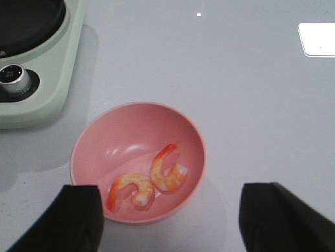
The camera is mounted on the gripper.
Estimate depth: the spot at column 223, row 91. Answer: Roughly 43.4 centimeters
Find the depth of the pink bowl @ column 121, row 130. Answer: Roughly 36.5 centimeters
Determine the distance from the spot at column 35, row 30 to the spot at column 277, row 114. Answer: Roughly 34.1 centimeters
